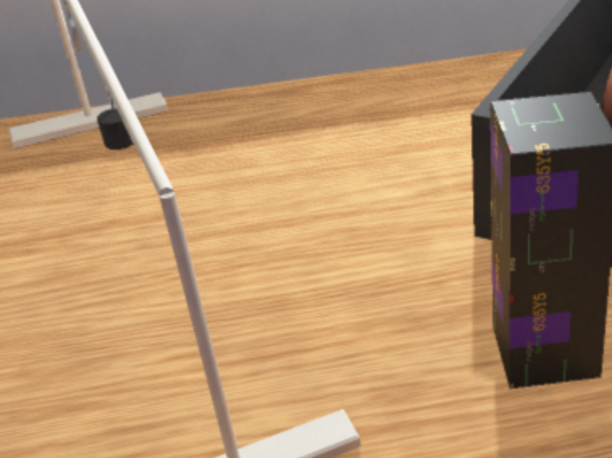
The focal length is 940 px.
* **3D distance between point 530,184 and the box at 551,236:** 4.3 centimeters
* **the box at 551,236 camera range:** 57.5 centimeters
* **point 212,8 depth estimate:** 119.6 centimeters
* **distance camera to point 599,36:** 99.7 centimeters
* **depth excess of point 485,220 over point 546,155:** 24.7 centimeters
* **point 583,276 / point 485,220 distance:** 20.0 centimeters
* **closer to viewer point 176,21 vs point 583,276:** point 583,276
